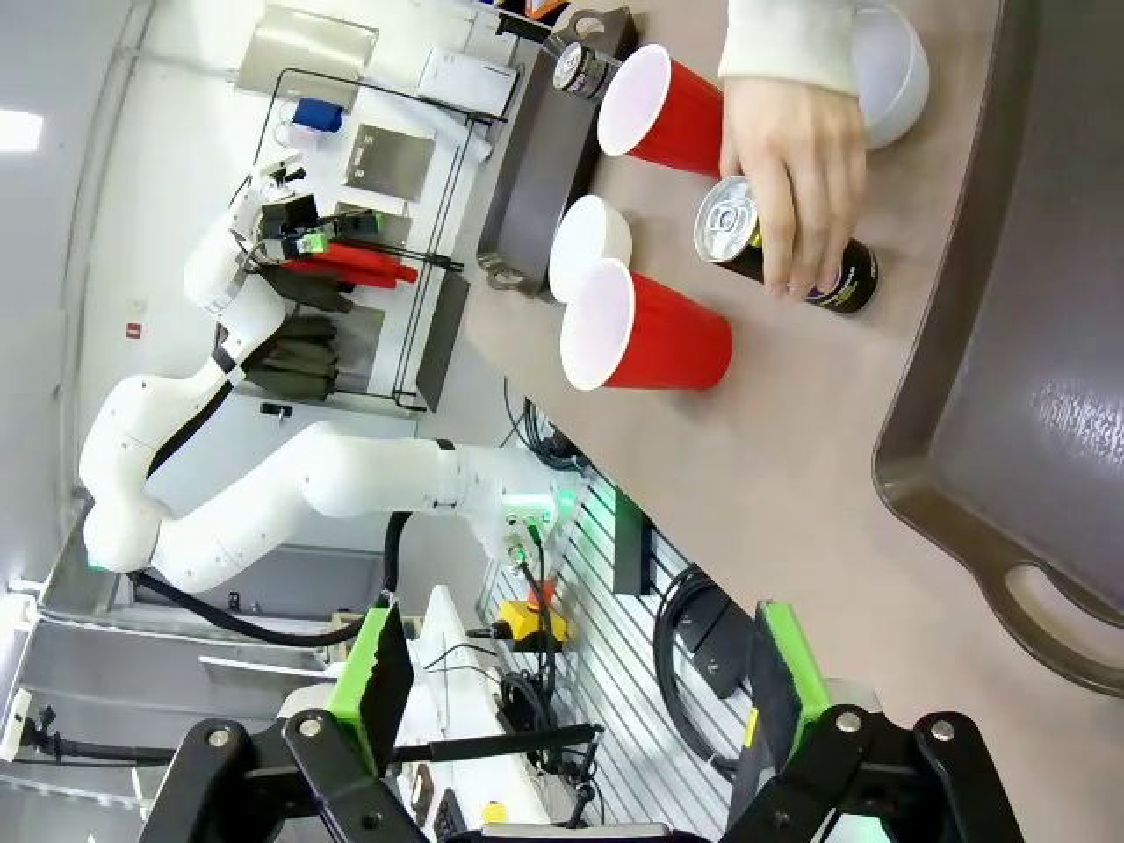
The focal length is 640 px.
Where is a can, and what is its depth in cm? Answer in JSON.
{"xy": [583, 71], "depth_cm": 53.4}
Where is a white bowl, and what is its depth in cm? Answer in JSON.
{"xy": [590, 236], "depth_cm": 59.6}
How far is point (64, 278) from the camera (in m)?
2.717
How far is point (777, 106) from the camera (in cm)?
26.6
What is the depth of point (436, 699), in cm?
114.2
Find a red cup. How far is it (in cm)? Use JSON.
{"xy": [634, 334], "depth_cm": 41.9}
